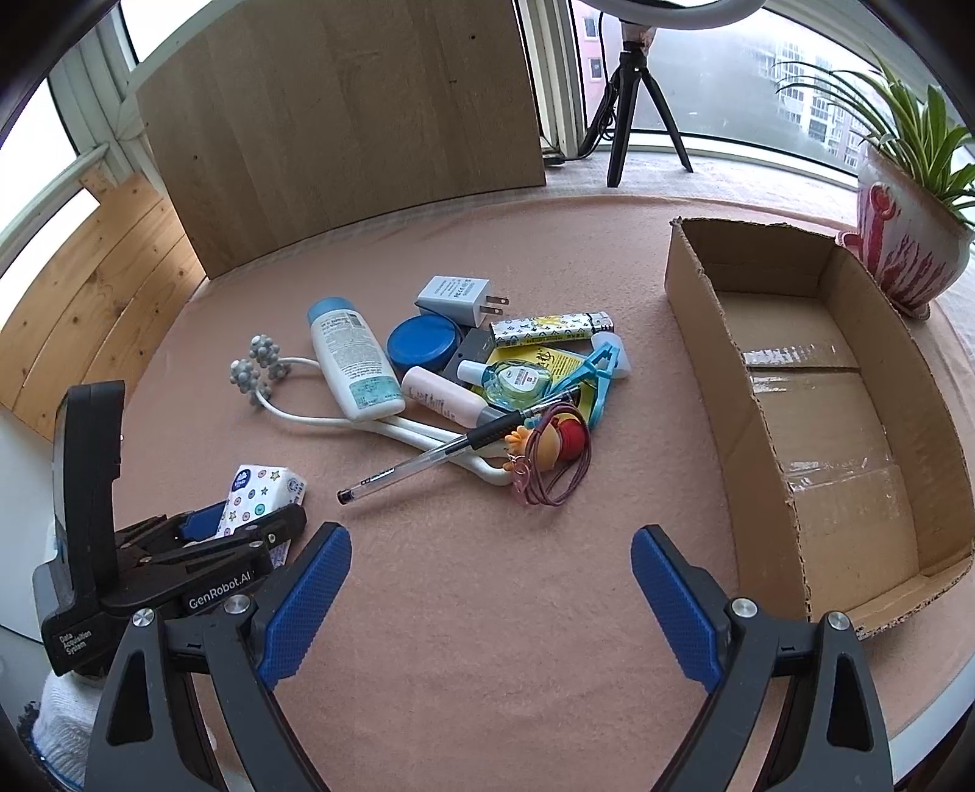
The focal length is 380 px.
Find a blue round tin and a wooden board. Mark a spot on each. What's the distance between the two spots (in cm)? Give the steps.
Blue round tin: pixel (424, 345), depth ≈ 25.0 cm
Wooden board: pixel (342, 122), depth ≈ 31.7 cm
Offset across the image ≈ 33.3 cm
Depth offset = 31.7 - 25.0 = 6.7 cm
Total distance = √(offset across the image² + depth offset²) = √(33.3² + 6.7²) = 34.0 cm
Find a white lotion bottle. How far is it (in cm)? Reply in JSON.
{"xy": [354, 363], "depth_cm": 23.0}
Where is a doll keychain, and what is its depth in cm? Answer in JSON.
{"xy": [552, 445], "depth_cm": 18.5}
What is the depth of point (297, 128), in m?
0.314
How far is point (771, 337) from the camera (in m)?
0.212
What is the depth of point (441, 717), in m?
0.143
